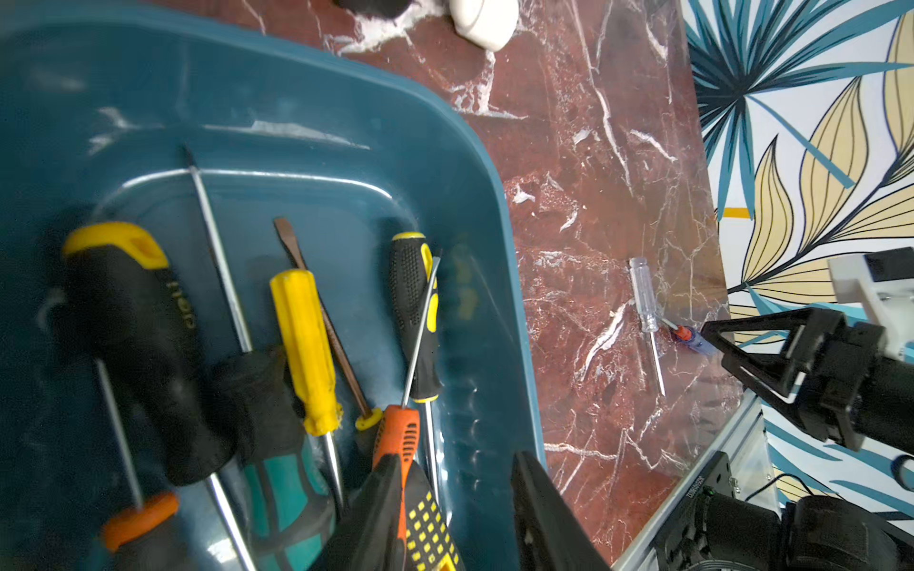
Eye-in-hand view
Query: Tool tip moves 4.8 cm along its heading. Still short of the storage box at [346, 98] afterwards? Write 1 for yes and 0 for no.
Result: 1
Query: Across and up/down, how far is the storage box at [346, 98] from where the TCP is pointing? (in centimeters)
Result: left: 4.1 cm / up: 9.2 cm
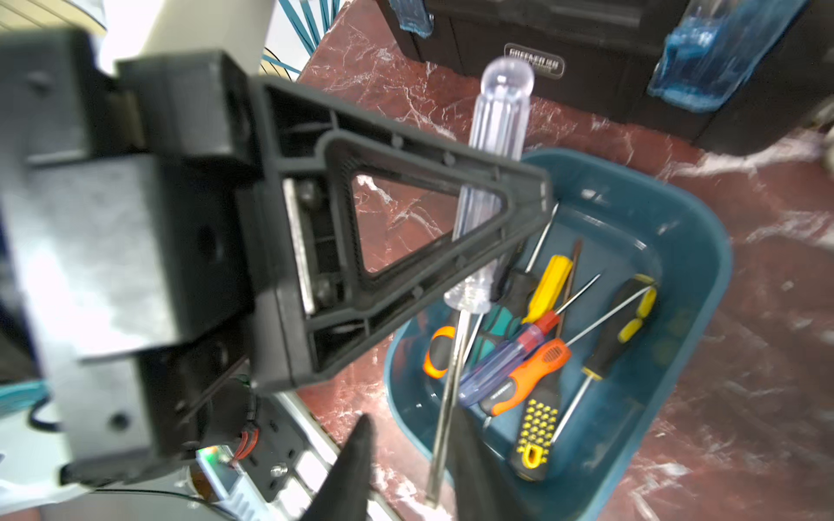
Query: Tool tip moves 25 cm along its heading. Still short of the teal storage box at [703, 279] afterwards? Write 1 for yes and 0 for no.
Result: 0
